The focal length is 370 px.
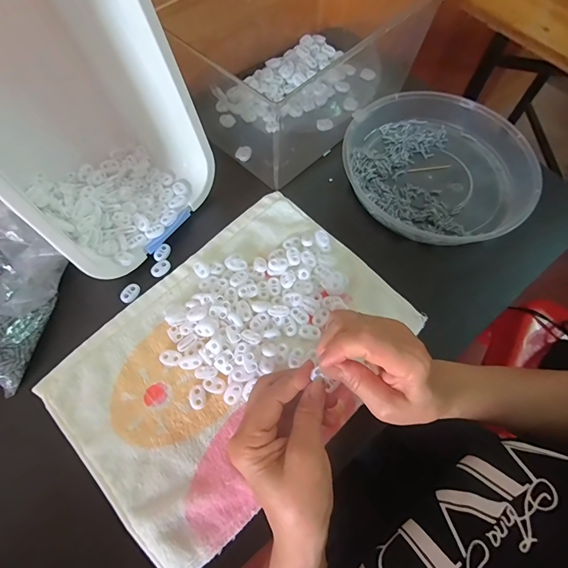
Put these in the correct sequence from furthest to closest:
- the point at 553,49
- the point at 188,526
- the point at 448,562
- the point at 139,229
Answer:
the point at 553,49, the point at 139,229, the point at 188,526, the point at 448,562

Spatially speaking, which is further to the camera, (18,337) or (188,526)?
(18,337)

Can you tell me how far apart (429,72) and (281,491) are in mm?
1418

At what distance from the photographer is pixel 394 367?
0.254m

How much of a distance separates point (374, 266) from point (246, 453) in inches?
11.67

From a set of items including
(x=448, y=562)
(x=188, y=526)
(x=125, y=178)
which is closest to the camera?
(x=448, y=562)

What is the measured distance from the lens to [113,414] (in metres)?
0.342

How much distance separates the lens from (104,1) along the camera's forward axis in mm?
310

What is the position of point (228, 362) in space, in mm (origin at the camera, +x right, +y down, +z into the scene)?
(-54, 77, 356)

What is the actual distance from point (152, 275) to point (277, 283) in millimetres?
140

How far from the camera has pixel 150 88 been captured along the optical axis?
37.1 centimetres

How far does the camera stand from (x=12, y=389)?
355 mm

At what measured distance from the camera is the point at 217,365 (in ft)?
1.159

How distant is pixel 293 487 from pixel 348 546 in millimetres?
276

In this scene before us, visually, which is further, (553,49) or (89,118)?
(553,49)

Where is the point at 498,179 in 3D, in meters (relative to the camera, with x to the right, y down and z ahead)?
(0.283, -0.138, 0.481)

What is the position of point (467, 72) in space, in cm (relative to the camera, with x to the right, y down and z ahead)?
(59.4, -68.5, 118.1)

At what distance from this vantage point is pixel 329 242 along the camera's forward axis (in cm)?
42.4

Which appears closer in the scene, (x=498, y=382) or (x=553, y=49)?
(x=498, y=382)

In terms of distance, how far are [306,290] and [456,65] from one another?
119.2 cm

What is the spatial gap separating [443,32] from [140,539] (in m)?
1.383

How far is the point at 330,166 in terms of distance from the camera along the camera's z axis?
486 millimetres

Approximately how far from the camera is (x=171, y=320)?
1.232 ft
